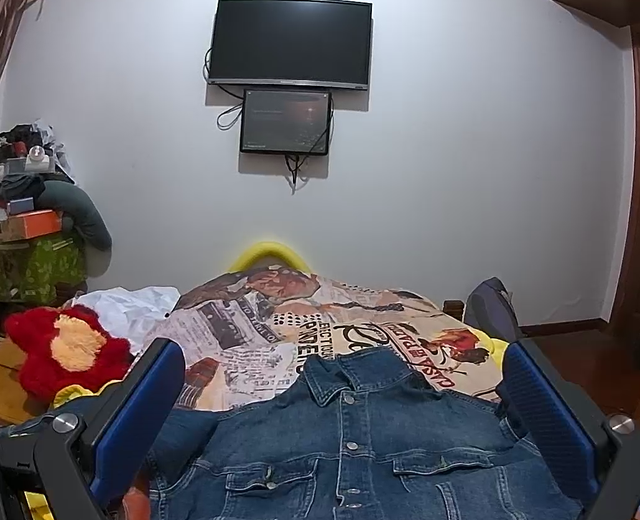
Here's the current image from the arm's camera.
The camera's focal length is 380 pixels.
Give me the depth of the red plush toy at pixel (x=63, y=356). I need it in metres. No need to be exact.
0.62 metres from the camera.
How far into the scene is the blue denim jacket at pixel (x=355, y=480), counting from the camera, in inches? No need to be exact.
About 17 inches.
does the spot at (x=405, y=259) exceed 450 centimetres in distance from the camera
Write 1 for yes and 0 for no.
0
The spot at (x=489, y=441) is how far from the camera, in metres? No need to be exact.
Maybe 0.48 metres.
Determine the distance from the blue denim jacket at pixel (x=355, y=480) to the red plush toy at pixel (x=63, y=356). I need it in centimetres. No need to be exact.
About 60 centimetres, straight-line.
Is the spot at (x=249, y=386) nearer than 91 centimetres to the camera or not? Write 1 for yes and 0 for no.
1
